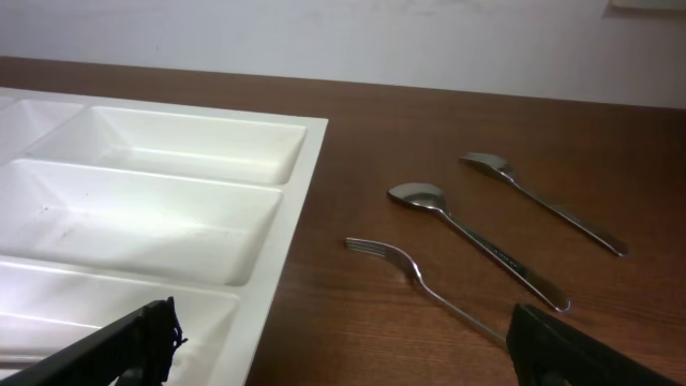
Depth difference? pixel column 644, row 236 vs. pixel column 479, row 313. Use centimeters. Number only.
6.9

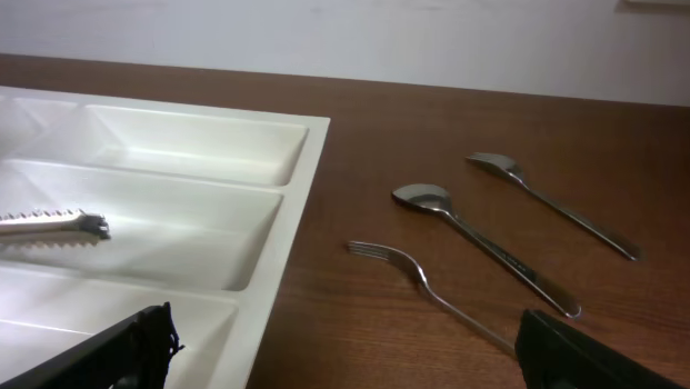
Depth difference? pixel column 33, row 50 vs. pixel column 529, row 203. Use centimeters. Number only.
22.8

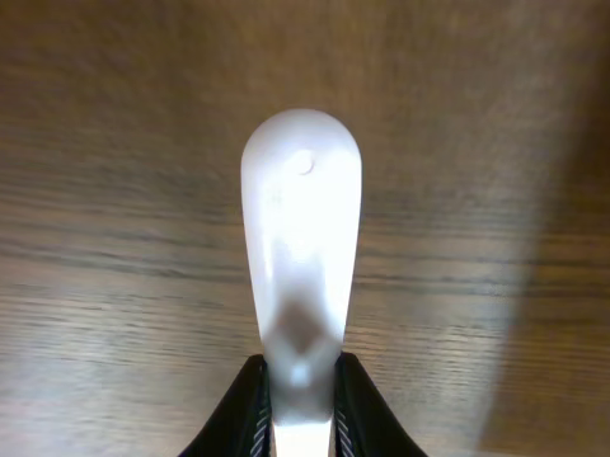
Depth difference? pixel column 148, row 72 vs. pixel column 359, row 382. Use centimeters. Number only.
3.7

